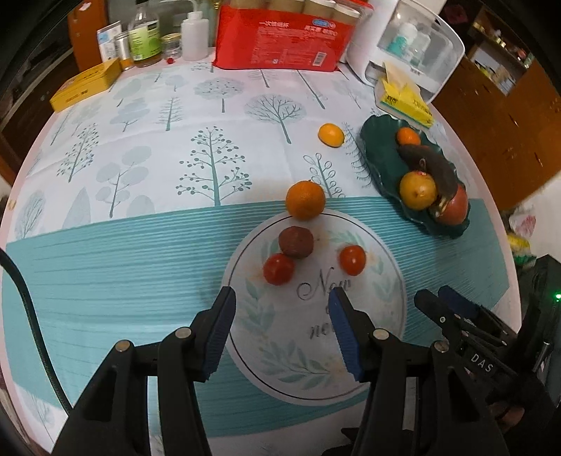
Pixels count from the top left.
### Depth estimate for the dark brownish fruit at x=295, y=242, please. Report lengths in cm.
18.4

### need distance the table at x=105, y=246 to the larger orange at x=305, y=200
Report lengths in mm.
213

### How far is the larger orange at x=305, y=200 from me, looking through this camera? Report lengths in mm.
195

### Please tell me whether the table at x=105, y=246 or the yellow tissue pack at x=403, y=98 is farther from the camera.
yellow tissue pack

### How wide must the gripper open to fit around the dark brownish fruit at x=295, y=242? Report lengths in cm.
3.1

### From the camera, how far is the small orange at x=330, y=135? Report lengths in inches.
10.2

